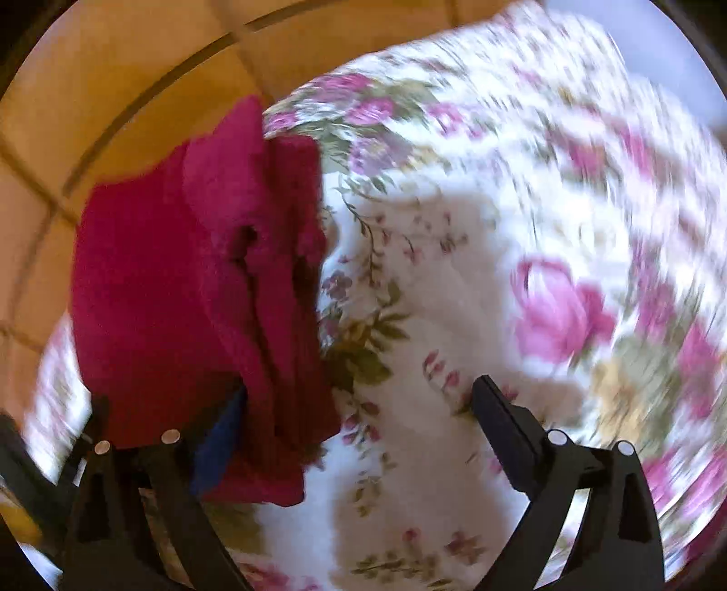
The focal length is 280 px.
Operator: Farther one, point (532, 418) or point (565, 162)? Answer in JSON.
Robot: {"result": "point (565, 162)"}
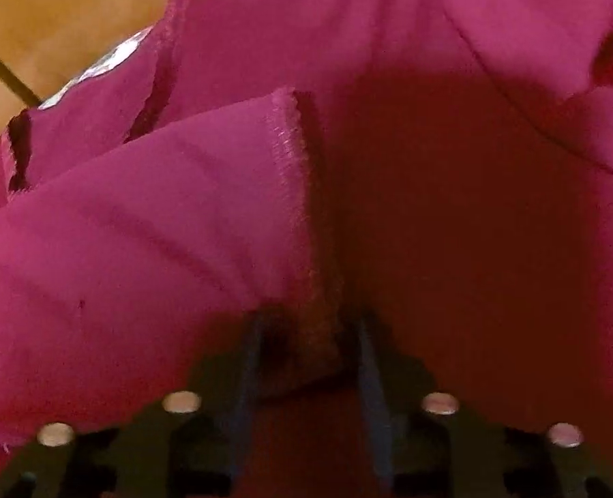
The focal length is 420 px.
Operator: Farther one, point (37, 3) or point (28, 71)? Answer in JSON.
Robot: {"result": "point (28, 71)"}
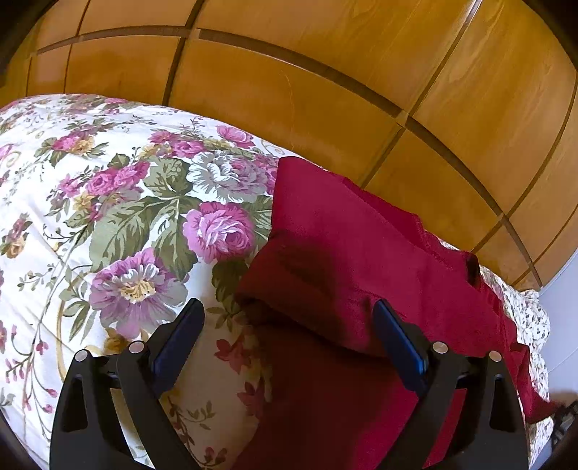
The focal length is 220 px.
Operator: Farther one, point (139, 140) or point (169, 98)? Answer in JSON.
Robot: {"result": "point (169, 98)"}
